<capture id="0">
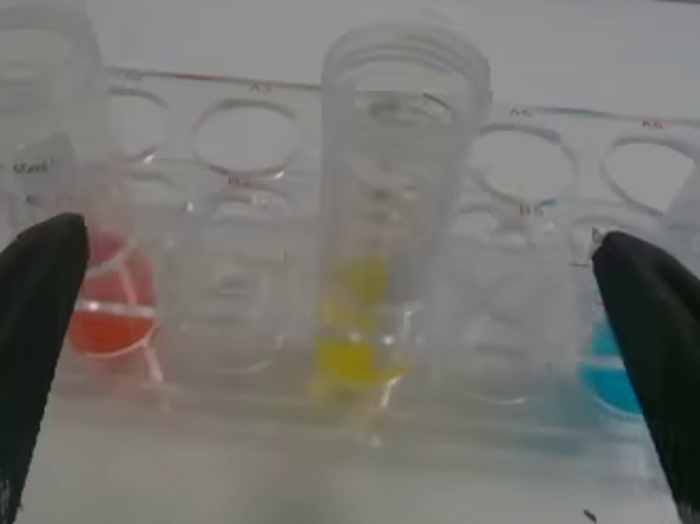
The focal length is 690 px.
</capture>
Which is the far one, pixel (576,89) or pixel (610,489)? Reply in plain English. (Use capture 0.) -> Pixel (576,89) lies farther out.
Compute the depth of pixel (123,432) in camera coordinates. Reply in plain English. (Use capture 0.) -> Its depth is about 8.0 inches.
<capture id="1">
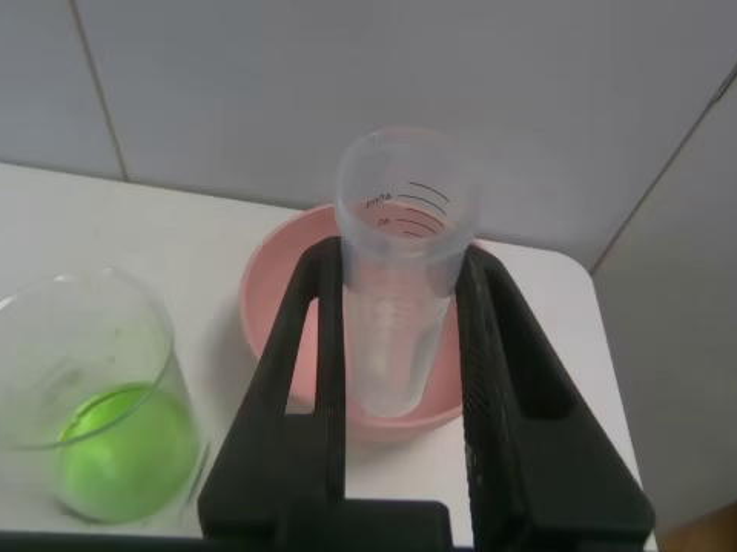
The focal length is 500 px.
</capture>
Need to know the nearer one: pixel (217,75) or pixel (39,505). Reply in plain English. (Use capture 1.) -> pixel (39,505)
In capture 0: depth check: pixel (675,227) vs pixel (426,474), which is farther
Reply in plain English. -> Pixel (426,474) is the farther one.
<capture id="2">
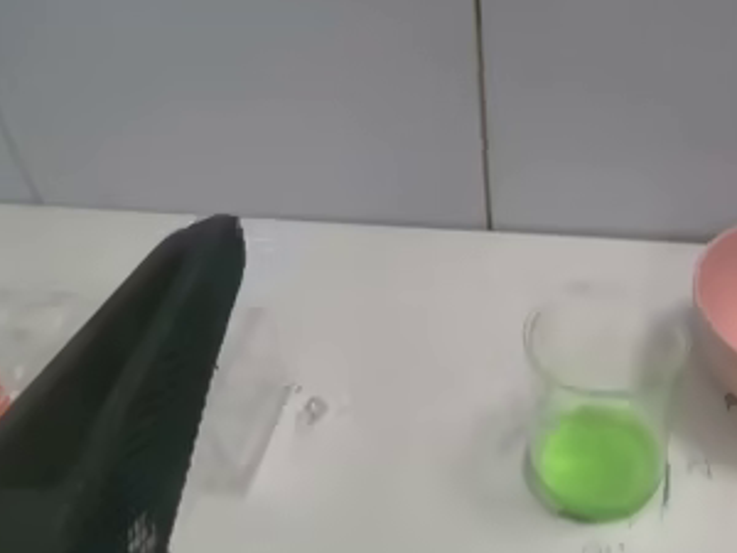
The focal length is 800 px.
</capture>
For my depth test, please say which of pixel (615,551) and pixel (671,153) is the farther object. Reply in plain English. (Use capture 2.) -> The more distant is pixel (671,153).
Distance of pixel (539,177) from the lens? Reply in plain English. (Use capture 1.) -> Somewhere near 14.6 inches.
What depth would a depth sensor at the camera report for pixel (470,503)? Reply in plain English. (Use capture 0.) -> Roughly 8.0 inches from the viewpoint.
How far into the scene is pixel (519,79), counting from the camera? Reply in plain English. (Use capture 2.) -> That's 21.0 inches.
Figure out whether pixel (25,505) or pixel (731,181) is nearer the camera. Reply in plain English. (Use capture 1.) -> Pretty sure it's pixel (25,505).
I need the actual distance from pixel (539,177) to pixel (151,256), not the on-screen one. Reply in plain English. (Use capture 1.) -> My estimate is 11.4 inches.
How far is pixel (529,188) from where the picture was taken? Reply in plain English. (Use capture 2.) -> Somewhere near 23.1 inches.
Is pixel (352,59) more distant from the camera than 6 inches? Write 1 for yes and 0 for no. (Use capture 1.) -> 1
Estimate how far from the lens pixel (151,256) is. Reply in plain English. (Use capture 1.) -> Pixel (151,256) sits about 14.1 inches away.
